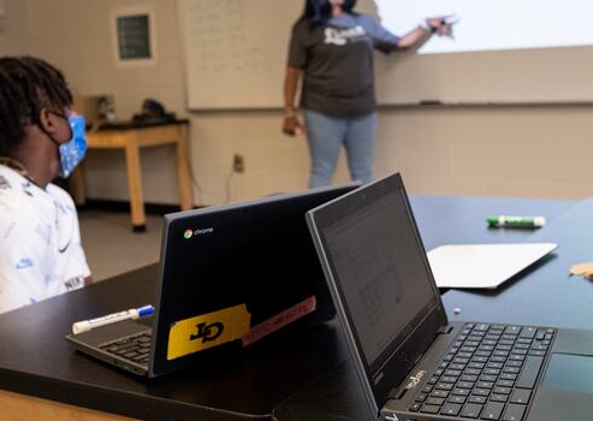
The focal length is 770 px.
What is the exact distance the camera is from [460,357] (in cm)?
88

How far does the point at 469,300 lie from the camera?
3.87ft

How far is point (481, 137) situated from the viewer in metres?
3.97

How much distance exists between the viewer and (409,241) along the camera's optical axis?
1.01 m

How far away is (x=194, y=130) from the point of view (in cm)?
504

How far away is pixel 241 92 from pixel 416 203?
2892mm

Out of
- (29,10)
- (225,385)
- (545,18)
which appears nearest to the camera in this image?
(225,385)

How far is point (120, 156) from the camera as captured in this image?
216 inches

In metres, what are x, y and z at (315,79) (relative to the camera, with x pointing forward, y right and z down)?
(3.91, 0.10, -0.66)

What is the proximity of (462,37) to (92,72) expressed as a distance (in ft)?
9.09

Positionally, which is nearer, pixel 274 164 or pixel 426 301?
pixel 426 301

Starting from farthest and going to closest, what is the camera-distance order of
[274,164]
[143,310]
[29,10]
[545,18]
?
1. [29,10]
2. [274,164]
3. [545,18]
4. [143,310]

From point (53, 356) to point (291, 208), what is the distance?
38 cm

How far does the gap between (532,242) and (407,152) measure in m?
2.72

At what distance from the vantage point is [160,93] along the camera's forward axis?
16.8ft

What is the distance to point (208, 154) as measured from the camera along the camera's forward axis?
5.00 metres

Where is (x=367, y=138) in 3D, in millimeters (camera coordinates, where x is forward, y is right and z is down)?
(4031, 370, -373)

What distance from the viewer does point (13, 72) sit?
1.63 metres

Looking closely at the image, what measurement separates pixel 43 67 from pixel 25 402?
880 millimetres

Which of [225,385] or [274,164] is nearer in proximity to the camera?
[225,385]

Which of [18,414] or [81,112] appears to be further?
[81,112]

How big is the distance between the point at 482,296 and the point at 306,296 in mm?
298

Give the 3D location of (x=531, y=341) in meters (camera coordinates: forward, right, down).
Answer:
(0.94, 0.28, 0.16)
